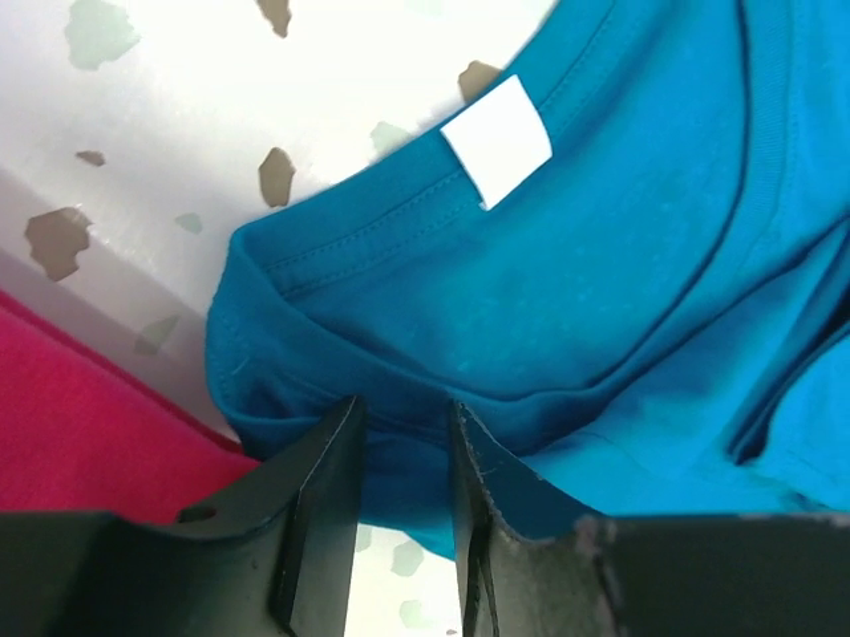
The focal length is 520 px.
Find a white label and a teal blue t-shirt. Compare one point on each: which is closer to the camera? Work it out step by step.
White label: at (497, 138), depth ~ 13.5 cm
Teal blue t-shirt: at (627, 317), depth ~ 17.3 cm
Depths: 13.5 < 17.3
Answer: white label
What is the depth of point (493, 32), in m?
0.130
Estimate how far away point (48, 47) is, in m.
0.103
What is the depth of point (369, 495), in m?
0.147
